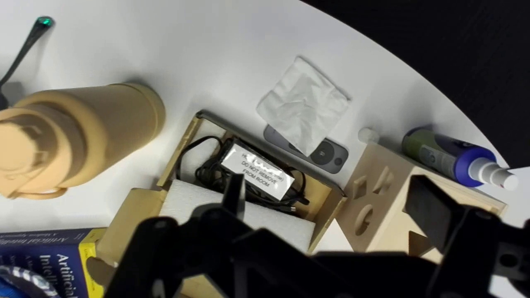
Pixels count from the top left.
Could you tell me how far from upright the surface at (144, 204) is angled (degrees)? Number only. 58
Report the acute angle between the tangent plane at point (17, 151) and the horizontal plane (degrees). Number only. 5
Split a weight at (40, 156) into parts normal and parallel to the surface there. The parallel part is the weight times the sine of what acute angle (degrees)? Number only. 74
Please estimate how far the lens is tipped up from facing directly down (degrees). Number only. 14
